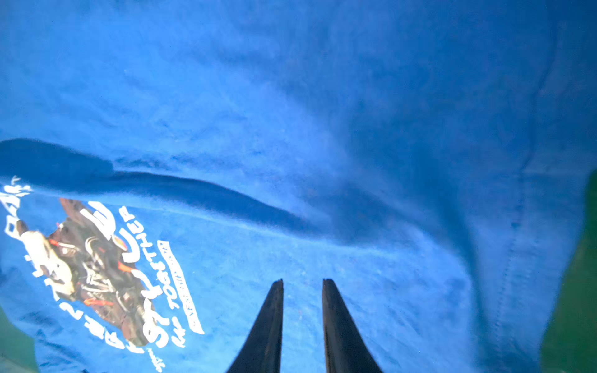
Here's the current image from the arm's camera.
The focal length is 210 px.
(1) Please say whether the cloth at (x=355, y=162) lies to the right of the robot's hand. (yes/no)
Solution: Yes.
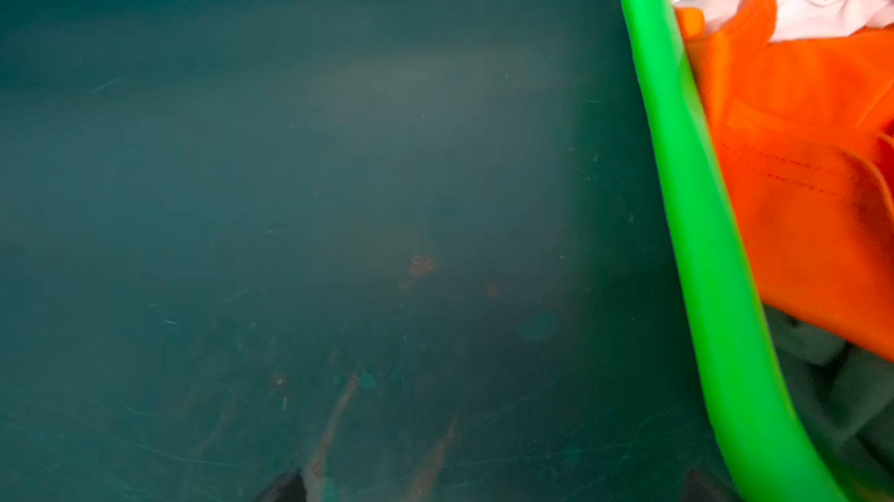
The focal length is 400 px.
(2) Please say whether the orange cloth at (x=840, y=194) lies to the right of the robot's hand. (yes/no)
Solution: Yes.
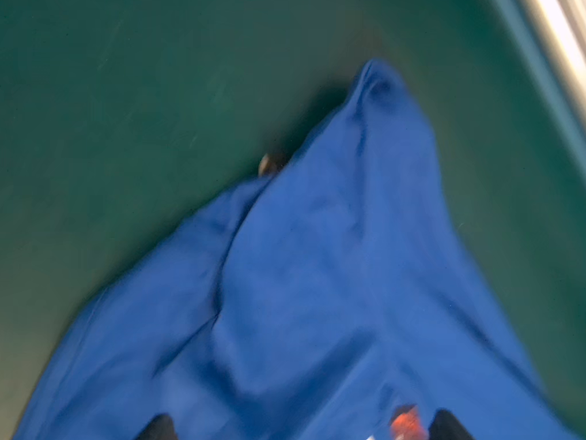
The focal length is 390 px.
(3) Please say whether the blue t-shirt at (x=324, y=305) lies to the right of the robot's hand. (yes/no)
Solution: Yes.
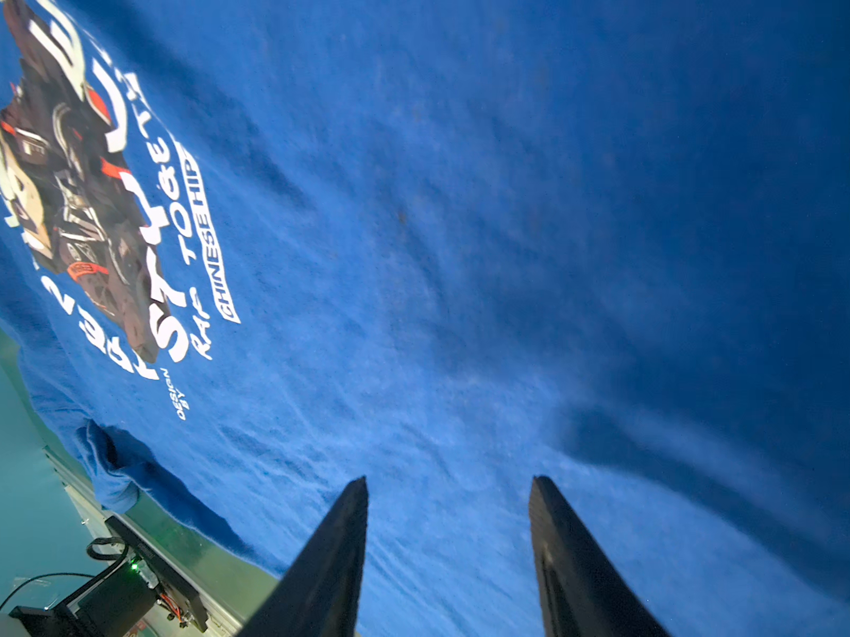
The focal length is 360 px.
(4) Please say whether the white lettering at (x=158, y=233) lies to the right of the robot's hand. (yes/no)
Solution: No.
